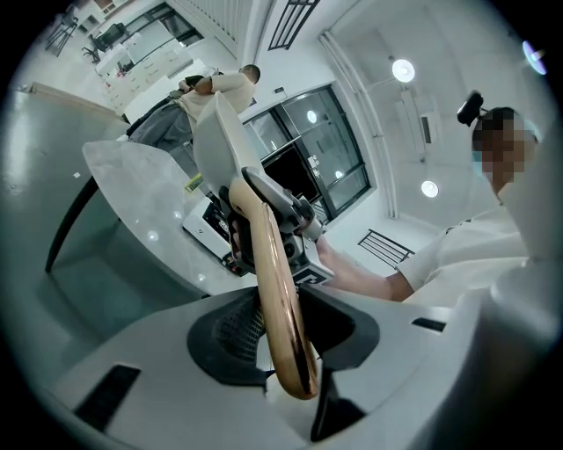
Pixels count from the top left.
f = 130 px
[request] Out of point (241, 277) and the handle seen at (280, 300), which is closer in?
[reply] The handle seen at (280, 300)
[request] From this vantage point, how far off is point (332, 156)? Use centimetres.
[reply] Around 324.6 cm
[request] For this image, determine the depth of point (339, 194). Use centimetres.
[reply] Around 365.2 cm
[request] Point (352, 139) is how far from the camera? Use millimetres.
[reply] Around 3164 mm
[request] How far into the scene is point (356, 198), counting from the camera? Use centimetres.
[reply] Around 372.7 cm
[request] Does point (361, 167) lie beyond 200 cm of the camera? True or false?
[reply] True
